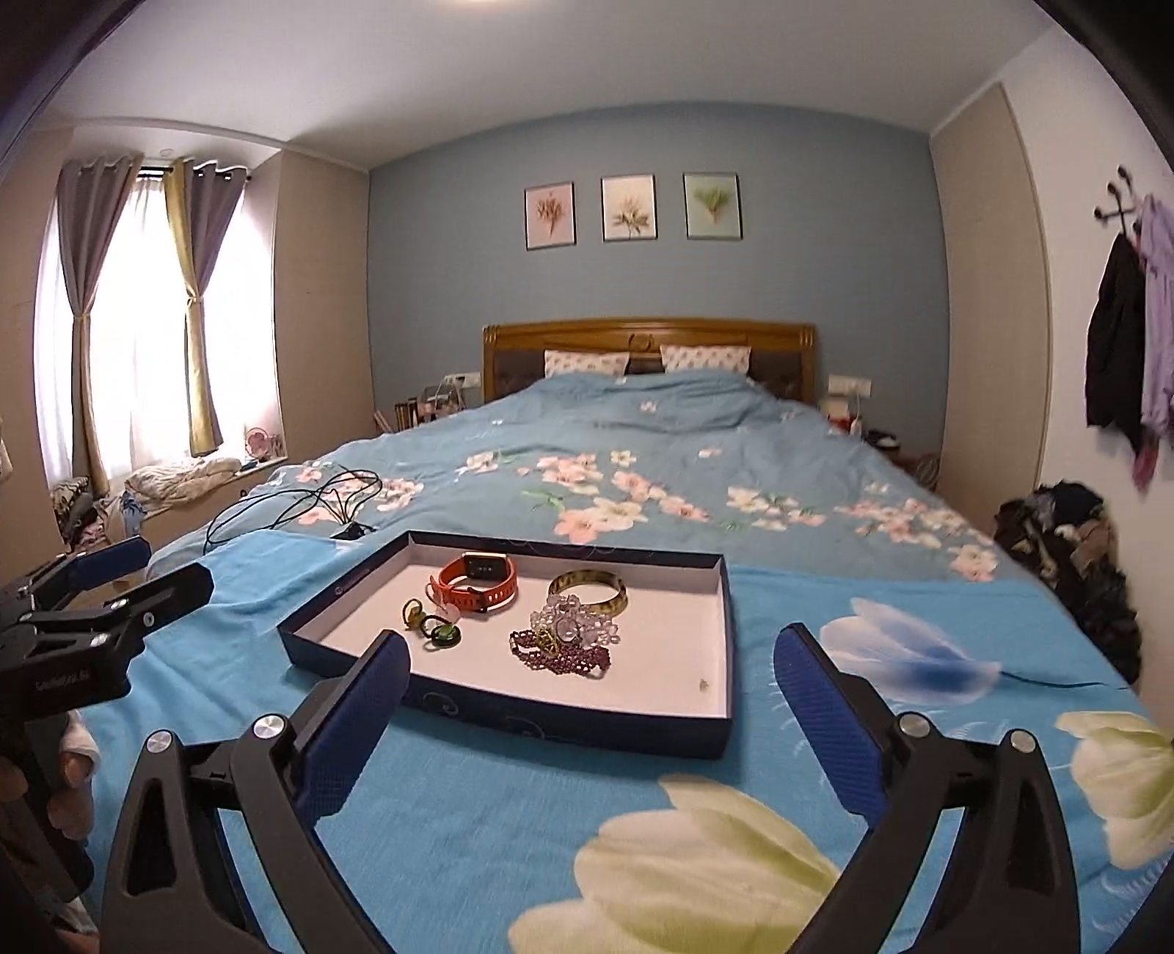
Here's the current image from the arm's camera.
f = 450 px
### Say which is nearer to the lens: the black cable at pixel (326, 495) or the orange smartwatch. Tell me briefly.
Should be the orange smartwatch.

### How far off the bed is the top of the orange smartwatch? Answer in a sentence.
Its top is 0.019 metres up.

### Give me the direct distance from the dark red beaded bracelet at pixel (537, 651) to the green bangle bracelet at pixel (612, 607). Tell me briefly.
0.071 metres or so.

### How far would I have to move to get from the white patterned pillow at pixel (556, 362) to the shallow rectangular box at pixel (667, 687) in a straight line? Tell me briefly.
About 2.180 metres, straight-line.

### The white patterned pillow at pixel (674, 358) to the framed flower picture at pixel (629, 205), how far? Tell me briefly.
Approximately 0.941 metres.

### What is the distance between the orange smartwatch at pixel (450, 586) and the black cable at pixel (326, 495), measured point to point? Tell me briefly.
Roughly 0.789 metres.

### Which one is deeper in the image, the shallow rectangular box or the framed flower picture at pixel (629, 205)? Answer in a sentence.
The framed flower picture is the more distant one.

